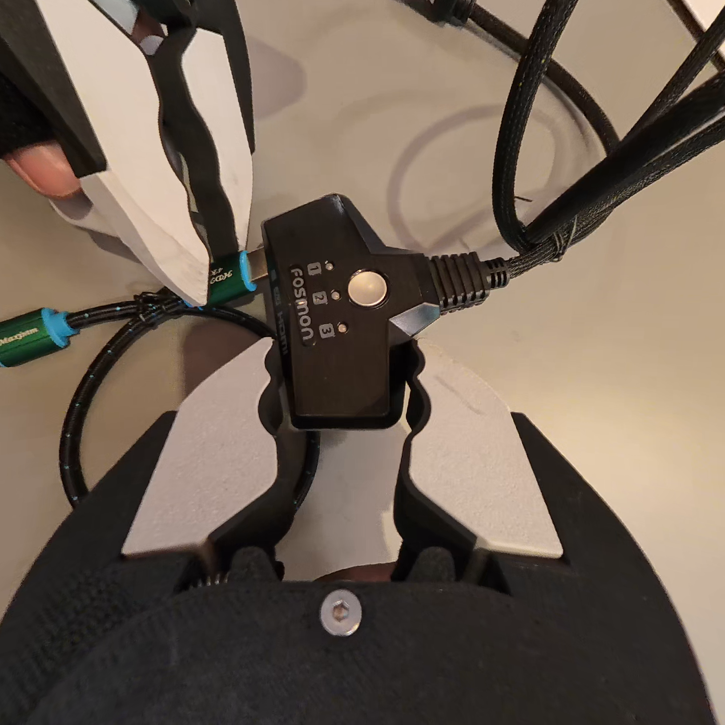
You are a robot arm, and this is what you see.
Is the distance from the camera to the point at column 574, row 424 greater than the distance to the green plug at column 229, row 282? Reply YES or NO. YES
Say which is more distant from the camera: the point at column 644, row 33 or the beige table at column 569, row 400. the point at column 644, row 33
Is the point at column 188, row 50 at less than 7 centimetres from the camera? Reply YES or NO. NO
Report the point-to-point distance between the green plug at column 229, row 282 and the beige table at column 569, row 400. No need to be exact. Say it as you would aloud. eighteen centimetres
